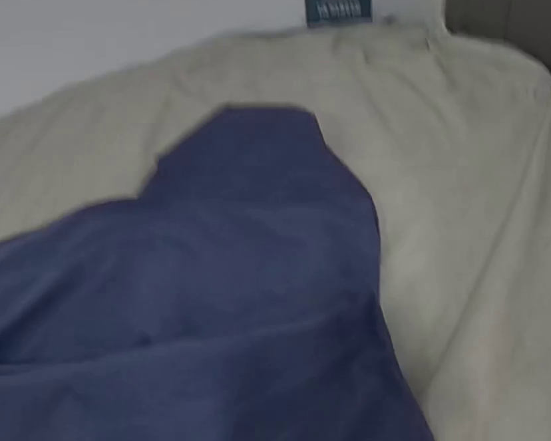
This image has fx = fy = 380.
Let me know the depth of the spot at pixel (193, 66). It's 0.697 m away.
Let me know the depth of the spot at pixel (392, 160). It's 0.364 m away.
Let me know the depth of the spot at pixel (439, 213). It's 0.303 m away.
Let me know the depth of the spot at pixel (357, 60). It's 0.573 m away.
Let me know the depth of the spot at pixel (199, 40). It's 0.979 m away.
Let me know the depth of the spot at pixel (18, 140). It's 0.641 m away.
